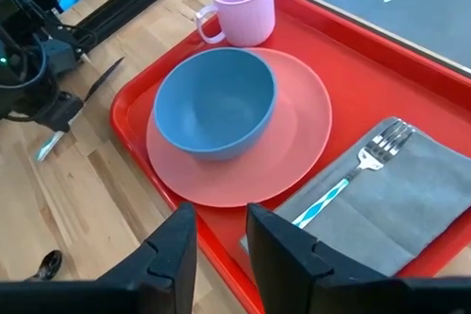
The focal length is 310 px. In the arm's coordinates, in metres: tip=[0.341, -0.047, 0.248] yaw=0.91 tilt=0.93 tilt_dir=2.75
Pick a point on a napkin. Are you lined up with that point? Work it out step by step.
Napkin: pixel (401, 201)
Going straight down, the gripper lands at: (290, 297)
Offset right in the image ≈ 0.125 m
Offset up in the image ≈ 0.085 m
Image right, in the arm's axes = (cos(yaw), sin(yaw)) = (cos(0.91), sin(0.91)) = (0.614, 0.790)
Image up, in the arm's axes = (-sin(yaw), cos(yaw)) = (-0.790, 0.614)
Move = offset right × image right + offset up × image up = 0.125 × (0.614, 0.790) + 0.085 × (-0.790, 0.614) = (0.010, 0.151) m
Target = tip + move = (0.341, -0.047) + (0.010, 0.151) = (0.351, 0.104) m
Distance to move = √(0.010² + 0.151²) = 0.151 m
Lined up (within 0.02 m)? 0.151 ≥ 0.02, so no
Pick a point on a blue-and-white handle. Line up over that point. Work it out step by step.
Blue-and-white handle: pixel (309, 214)
Going straight down, the gripper lands at: (290, 297)
Offset right in the image ≈ 0.033 m
Offset up in the image ≈ 0.081 m
Image right, in the arm's axes = (cos(yaw), sin(yaw)) = (cos(0.91), sin(0.91)) = (0.614, 0.790)
Image up, in the arm's axes = (-sin(yaw), cos(yaw)) = (-0.790, 0.614)
Move = offset right × image right + offset up × image up = 0.033 × (0.614, 0.790) + 0.081 × (-0.790, 0.614) = (-0.044, 0.076) m
Target = tip + move = (0.341, -0.047) + (-0.044, 0.076) = (0.297, 0.029) m
Distance to move = √((-0.044)² + 0.076²) = 0.088 m
Lined up before the move (within 0.02 m)? 0.088 ≥ 0.02, so no
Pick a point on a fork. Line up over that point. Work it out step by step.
Fork: pixel (380, 150)
Going straight down, the gripper lands at: (290, 297)
Offset right in the image ≈ 0.122 m
Offset up in the image ≈ 0.146 m
Image right, in the arm's axes = (cos(yaw), sin(yaw)) = (cos(0.91), sin(0.91)) = (0.614, 0.790)
Image up, in the arm's axes = (-sin(yaw), cos(yaw)) = (-0.790, 0.614)
Move = offset right × image right + offset up × image up = 0.122 × (0.614, 0.790) + 0.146 × (-0.790, 0.614) = (-0.040, 0.186) m
Target = tip + move = (0.341, -0.047) + (-0.040, 0.186) = (0.301, 0.139) m
Distance to move = √((-0.040)² + 0.186²) = 0.190 m
Lined up before the move (within 0.02 m)? 0.190 ≥ 0.02, so no
